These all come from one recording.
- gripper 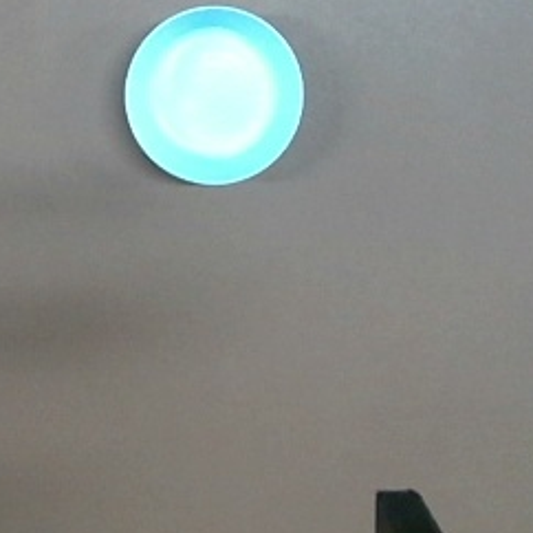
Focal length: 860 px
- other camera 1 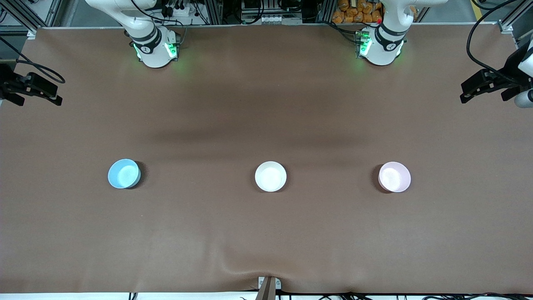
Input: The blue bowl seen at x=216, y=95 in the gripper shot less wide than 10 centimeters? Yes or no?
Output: no
